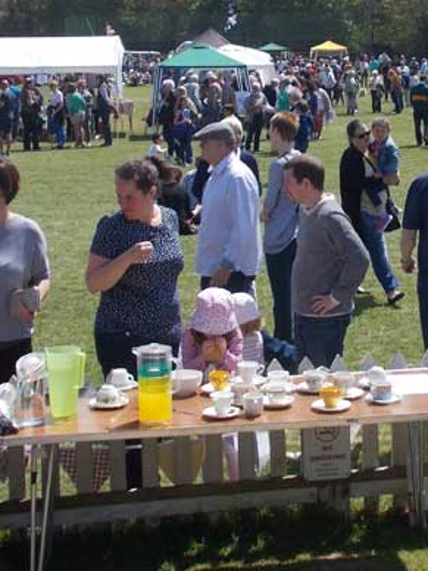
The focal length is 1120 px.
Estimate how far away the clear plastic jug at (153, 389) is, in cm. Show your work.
Endpoints: (152, 343), (158, 425)
Actual size ≈ 30.6 cm
Size in pixels = sqrt((158 - 152)^2 + (425 - 343)^2) = 82 px
Depth = focal length * actual size / size in pixels = 1120 * 30.6 / 82 = 418.0 cm
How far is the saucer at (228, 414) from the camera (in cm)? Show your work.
Endpoints: (201, 413), (241, 412)
Actual size ≈ 15.3 cm
Size in pixels = sqrt((241 - 201)^2 + (413 - 412)^2) = 40 px
Depth = focal length * actual size / size in pixels = 1120 * 15.3 / 40 = 428.4 cm
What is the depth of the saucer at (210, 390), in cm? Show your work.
Endpoints: (200, 389), (231, 390)
Actual size ≈ 12.9 cm
Size in pixels = sqrt((231 - 200)^2 + (390 - 389)^2) = 31 px
Depth = focal length * actual size / size in pixels = 1120 * 12.9 / 31 = 466.1 cm
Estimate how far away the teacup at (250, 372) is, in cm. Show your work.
Endpoints: (237, 372), (262, 372)
Actual size ≈ 10.5 cm
Size in pixels = 262 - 237 = 25 px
Depth = focal length * actual size / size in pixels = 1120 * 10.5 / 25 = 470.4 cm
